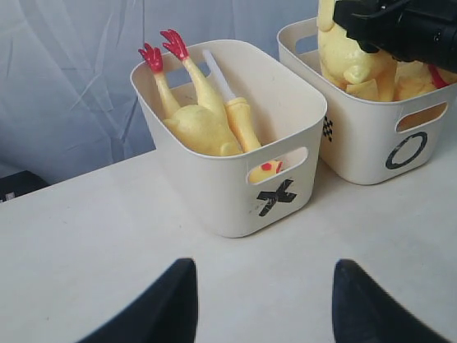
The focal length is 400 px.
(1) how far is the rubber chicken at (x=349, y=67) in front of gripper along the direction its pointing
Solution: About 15.3 inches.
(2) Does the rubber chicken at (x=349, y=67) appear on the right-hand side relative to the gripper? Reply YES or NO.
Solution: YES.
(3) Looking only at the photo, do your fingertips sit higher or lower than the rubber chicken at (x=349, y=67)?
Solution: Lower.
